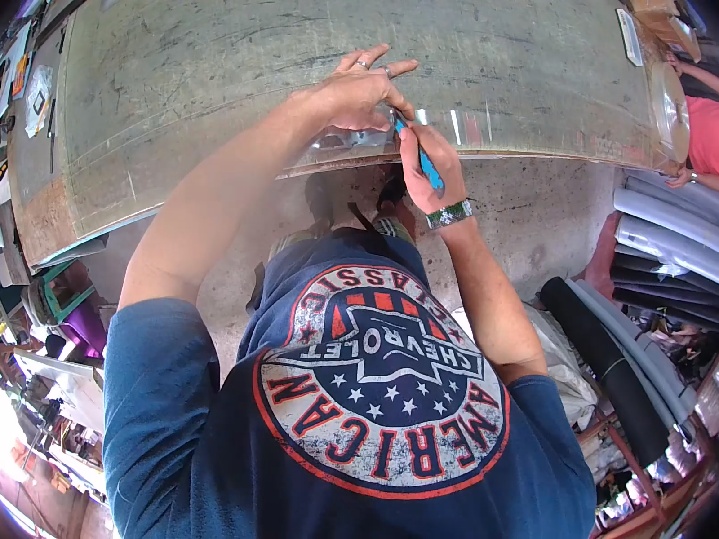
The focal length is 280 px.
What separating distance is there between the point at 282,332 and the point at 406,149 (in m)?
0.260

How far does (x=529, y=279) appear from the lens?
60.79 inches

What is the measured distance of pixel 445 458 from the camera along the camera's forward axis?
5.60 inches

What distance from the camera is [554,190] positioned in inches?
50.39

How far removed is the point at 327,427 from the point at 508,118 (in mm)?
494

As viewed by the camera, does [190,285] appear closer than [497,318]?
Yes

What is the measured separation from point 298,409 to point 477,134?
0.437 metres

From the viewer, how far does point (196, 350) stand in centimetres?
18.3

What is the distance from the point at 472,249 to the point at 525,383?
7.07 inches

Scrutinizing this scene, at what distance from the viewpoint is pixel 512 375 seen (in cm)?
29.4

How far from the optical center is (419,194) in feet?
1.055

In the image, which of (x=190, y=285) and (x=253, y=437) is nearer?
(x=253, y=437)

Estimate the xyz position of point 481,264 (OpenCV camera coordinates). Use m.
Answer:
(0.151, -0.005, 0.318)

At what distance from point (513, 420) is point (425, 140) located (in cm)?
31.3

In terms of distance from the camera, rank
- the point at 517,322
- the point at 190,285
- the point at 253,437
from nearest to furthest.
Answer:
the point at 253,437 < the point at 190,285 < the point at 517,322

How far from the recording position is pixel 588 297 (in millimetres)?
1489

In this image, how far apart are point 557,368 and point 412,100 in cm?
123.0

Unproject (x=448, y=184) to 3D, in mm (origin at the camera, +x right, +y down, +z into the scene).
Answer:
(105, -99, 304)

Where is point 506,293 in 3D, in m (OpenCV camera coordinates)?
(0.186, 0.031, 0.314)

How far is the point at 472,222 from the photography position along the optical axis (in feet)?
1.062

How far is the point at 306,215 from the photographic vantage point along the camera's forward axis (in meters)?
1.190

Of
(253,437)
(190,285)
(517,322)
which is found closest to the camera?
(253,437)
